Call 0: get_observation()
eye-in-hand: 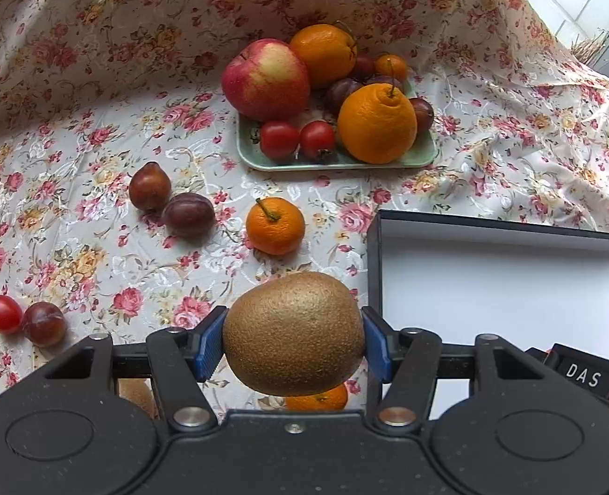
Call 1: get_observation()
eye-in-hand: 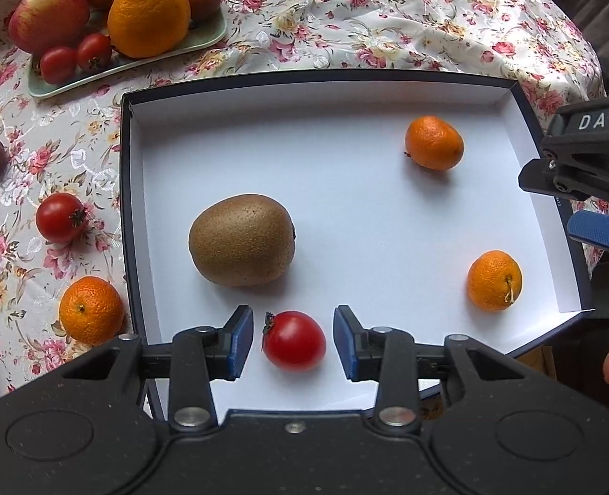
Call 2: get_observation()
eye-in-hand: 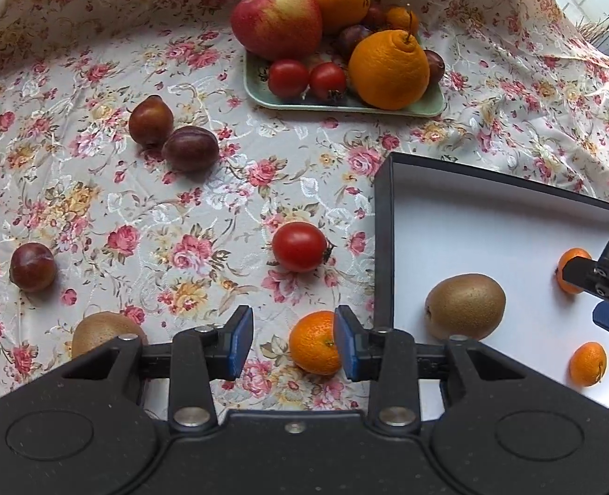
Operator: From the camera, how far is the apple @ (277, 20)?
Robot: Maybe 0.222 m.
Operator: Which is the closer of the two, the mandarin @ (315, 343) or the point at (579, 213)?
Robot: Going with the mandarin @ (315, 343).
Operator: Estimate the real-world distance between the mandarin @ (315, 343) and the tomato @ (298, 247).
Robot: Roughly 0.060 m.
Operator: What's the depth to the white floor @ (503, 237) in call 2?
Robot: Roughly 0.269 m.
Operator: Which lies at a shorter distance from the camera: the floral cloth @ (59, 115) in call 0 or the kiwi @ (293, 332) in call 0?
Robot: The kiwi is the nearer one.
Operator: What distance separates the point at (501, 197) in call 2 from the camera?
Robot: Approximately 0.272 m.
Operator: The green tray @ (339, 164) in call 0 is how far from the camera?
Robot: I'd estimate 0.290 m.
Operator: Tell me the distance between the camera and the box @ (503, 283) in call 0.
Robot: I'd say 0.270 m.
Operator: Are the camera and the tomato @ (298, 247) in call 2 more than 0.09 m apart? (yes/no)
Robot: Yes
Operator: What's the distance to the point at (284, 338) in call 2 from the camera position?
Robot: Around 0.228 m.
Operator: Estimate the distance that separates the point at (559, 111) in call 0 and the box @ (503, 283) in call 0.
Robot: Around 0.306 m.
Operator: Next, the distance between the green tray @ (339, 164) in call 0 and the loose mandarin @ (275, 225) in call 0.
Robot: Looks like 0.089 m.
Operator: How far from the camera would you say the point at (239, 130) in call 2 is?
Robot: Close to 0.263 m.
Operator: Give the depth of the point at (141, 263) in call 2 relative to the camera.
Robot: Depth: 0.225 m.
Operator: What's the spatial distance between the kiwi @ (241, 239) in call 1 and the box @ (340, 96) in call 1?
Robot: My estimate is 0.137 m.
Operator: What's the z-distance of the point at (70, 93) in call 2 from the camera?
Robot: It's about 0.249 m away.
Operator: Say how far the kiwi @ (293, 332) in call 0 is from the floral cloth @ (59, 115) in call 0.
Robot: Around 0.376 m.
